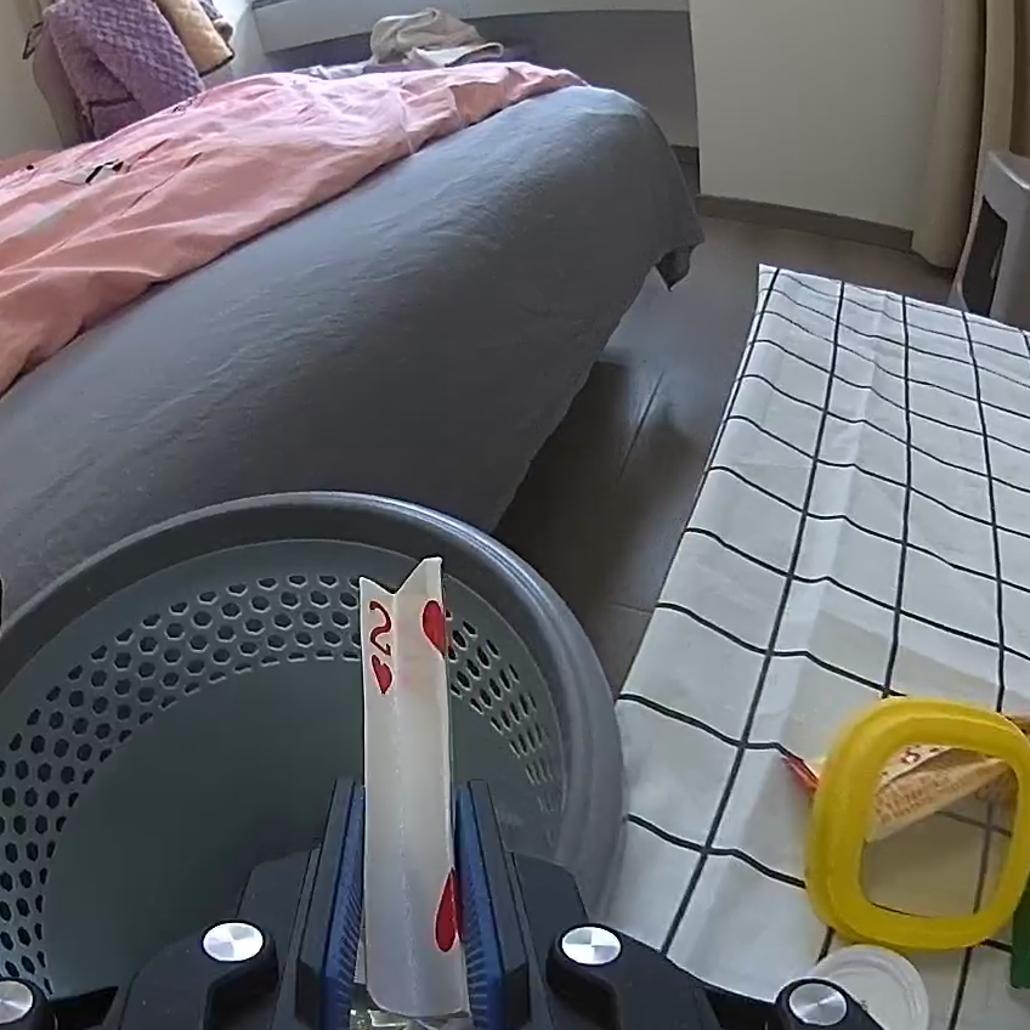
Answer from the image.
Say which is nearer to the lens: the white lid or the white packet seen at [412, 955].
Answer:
The white packet.
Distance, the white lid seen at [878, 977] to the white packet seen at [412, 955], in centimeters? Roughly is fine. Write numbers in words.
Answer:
Fourteen centimetres.
